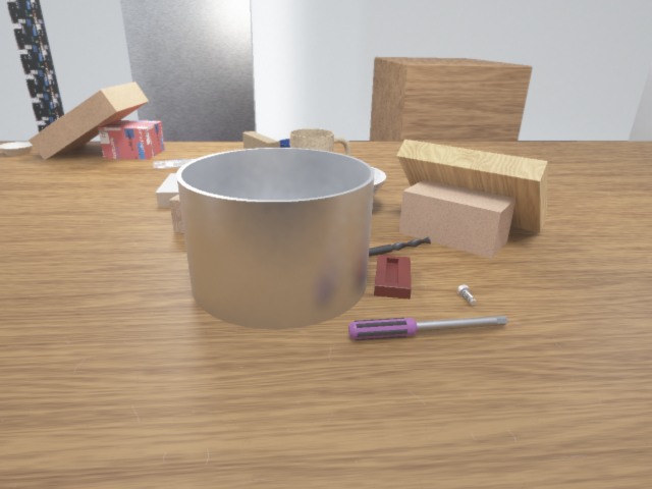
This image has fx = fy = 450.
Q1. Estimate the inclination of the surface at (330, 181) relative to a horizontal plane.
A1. 90°

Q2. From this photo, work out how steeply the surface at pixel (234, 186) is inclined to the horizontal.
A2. 90°

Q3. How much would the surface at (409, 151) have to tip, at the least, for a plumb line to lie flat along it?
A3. 46°

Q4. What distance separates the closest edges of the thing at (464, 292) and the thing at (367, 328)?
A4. 1 inch

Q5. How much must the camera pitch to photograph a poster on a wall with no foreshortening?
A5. 25°

